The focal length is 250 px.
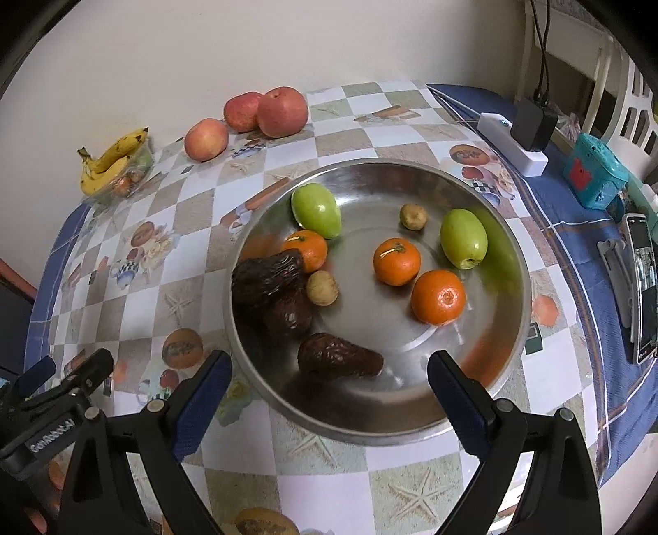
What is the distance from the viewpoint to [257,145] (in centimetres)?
31.7

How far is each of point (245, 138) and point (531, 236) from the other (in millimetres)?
415

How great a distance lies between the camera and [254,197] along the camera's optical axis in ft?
0.855

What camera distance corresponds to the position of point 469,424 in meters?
0.066

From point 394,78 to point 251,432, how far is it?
58.0 centimetres

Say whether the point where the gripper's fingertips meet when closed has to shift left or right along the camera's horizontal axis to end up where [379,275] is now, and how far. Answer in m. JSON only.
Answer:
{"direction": "right", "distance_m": 0.037}

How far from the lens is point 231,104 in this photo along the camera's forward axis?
0.308 metres

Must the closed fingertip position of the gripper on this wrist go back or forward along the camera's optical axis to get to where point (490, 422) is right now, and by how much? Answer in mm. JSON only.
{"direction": "back", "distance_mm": 72}

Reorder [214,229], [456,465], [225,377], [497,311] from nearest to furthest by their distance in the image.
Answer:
[225,377], [456,465], [497,311], [214,229]

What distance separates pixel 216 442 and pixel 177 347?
9.5cm

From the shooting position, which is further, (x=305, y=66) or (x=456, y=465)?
(x=305, y=66)

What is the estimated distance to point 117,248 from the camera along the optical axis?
0.288m

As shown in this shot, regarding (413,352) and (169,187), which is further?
(169,187)

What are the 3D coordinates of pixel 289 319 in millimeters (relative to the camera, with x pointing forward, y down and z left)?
(170, 25, 26)

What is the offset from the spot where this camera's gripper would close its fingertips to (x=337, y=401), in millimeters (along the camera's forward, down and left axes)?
(26, 43, -5)

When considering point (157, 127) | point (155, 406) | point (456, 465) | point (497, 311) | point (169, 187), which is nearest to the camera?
point (155, 406)

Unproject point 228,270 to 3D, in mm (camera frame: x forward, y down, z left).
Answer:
(188, -10, 78)

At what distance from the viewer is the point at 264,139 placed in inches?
12.85

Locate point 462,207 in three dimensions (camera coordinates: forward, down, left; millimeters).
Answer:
(194, -67, -119)

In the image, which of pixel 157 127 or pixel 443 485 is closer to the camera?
pixel 443 485

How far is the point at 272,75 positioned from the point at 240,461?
0.555m

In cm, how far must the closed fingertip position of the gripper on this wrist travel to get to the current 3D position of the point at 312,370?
3.5

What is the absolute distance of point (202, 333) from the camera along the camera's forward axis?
0.204 meters

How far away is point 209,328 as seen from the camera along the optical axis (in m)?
0.205

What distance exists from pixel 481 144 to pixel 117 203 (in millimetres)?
626

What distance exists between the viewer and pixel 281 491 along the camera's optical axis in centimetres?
13.5

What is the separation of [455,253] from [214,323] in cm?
20.7
